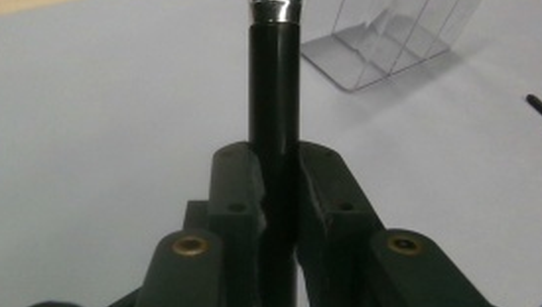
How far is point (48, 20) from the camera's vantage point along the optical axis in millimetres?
278

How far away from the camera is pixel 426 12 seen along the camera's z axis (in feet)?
0.906

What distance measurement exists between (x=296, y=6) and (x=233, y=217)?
0.042 m

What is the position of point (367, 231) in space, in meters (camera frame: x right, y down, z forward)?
(0.017, 0.014, 0.076)

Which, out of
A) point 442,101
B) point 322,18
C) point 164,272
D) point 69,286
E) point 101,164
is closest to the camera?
point 164,272

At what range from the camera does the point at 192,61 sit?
280mm

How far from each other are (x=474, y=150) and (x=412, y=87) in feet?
0.201

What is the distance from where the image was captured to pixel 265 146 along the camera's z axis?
8.5cm

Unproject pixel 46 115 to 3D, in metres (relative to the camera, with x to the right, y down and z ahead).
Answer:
(-0.123, -0.021, 0.224)

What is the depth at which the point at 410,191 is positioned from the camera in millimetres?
243

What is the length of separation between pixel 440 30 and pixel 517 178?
113 millimetres

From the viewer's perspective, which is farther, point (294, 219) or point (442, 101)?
point (442, 101)

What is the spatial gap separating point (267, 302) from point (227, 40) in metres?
0.244

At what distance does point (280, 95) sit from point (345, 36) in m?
0.205

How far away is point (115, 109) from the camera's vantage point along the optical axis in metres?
0.238

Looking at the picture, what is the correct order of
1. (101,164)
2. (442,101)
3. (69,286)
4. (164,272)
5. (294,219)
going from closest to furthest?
(164,272) → (294,219) → (69,286) → (101,164) → (442,101)

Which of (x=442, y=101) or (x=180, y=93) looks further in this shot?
(x=442, y=101)

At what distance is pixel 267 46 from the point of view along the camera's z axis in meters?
0.081

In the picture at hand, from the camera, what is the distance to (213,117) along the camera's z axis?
25.0 cm

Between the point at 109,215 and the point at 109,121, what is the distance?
62mm

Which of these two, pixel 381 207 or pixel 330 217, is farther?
pixel 381 207

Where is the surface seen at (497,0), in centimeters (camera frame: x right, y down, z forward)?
(21.8, -14.8, 43.2)

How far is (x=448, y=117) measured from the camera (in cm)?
29.5
